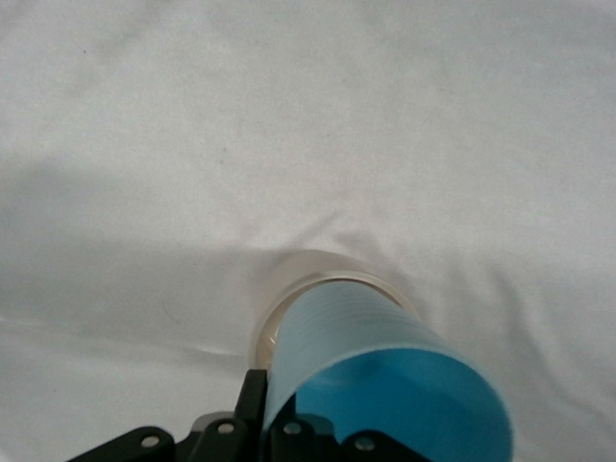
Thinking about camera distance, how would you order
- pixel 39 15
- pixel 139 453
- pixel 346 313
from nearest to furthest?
pixel 139 453 → pixel 346 313 → pixel 39 15

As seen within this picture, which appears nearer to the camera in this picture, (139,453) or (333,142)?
(139,453)

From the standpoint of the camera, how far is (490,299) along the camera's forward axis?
32.0 cm

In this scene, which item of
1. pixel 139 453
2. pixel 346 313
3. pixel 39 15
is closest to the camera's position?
pixel 139 453

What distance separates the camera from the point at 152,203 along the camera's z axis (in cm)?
28.4

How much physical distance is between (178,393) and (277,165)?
17.5 centimetres

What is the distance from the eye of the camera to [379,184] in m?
0.301

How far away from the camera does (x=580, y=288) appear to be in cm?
32.7

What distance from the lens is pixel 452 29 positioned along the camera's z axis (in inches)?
11.56

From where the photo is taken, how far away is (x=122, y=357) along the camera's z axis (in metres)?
0.293

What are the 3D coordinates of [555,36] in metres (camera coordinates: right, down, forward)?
(0.169, -0.133, 0.302)

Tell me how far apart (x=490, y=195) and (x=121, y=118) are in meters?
0.256

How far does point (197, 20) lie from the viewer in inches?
10.82

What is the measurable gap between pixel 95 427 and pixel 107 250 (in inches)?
5.05

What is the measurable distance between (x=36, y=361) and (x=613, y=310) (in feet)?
1.386

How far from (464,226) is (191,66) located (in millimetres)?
215

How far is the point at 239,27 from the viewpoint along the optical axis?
278mm

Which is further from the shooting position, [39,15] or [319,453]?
[39,15]

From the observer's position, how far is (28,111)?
0.269 meters

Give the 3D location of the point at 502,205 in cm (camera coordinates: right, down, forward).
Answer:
(13.9, -1.8, 31.2)

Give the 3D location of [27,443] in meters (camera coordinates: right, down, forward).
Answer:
(-0.197, 0.149, 0.292)

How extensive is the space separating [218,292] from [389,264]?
12.1cm
